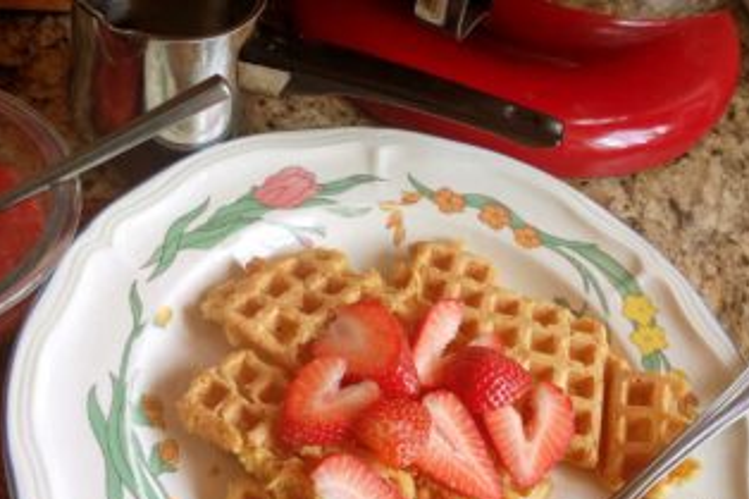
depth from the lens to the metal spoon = 23.2 inches.
